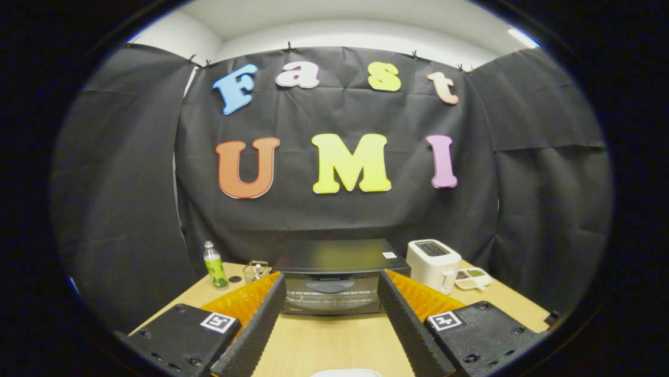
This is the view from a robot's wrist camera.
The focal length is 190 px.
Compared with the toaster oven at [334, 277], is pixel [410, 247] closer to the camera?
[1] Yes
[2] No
2
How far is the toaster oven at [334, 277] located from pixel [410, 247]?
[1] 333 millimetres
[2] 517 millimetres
1
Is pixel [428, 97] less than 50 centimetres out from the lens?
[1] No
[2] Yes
1
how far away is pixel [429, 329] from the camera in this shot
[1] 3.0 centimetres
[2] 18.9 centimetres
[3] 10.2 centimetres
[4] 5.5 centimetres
4
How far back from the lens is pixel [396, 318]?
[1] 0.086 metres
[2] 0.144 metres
1
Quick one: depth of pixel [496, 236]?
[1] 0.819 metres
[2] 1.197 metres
1
